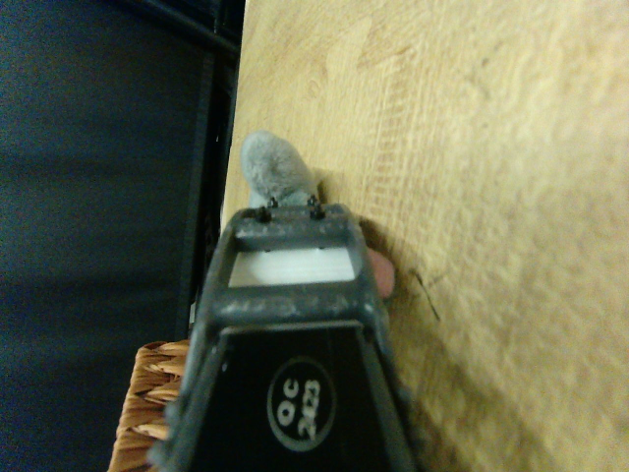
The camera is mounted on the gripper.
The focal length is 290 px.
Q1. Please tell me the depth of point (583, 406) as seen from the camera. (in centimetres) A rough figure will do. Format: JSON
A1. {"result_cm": 4}

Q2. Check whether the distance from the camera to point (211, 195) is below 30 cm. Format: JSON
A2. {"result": false}

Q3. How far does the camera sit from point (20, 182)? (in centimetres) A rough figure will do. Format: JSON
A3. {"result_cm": 40}

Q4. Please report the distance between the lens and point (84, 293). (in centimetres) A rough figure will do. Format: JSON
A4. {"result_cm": 44}

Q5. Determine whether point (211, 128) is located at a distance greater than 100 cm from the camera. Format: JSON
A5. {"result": false}

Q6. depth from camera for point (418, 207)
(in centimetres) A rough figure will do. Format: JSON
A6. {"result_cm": 8}

